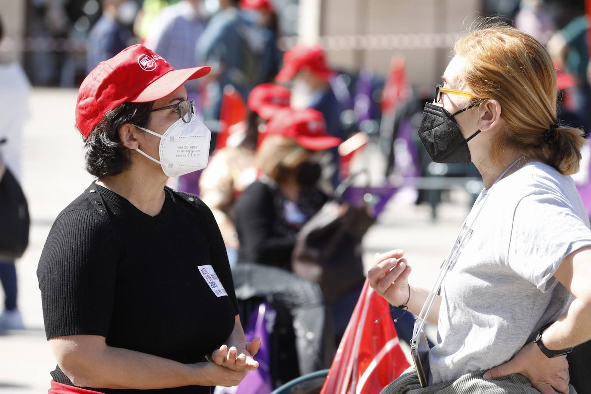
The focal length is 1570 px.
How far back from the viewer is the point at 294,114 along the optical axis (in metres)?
9.85

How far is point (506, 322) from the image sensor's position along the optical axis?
391cm

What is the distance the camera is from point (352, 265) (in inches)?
321

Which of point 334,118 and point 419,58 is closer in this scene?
point 334,118

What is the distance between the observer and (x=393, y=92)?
83.1 feet

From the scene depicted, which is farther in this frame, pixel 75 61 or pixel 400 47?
pixel 75 61

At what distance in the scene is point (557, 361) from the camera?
12.9ft

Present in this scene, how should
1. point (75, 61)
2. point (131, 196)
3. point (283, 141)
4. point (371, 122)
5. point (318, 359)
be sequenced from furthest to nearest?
point (75, 61) > point (371, 122) > point (283, 141) > point (318, 359) > point (131, 196)

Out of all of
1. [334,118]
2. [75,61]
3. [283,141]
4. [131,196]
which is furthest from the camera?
[75,61]

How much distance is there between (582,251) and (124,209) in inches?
54.2

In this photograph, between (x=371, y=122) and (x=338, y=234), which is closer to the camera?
(x=338, y=234)

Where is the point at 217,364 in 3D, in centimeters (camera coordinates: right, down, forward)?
(-21, 45, 425)

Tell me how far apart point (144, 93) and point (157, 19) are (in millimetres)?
14101

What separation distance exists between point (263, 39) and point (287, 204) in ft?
30.6

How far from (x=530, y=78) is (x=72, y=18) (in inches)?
1564

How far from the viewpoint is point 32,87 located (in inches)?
1547

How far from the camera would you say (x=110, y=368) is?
398 cm

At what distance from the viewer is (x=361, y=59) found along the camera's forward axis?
2814cm

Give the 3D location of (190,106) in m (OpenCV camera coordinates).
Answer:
(-0.32, -0.27, 4.74)

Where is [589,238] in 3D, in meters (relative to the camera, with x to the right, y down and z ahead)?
(0.66, 0.09, 3.52)

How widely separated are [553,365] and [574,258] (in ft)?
1.59

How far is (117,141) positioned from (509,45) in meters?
1.13

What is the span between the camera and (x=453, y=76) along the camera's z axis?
14.0ft
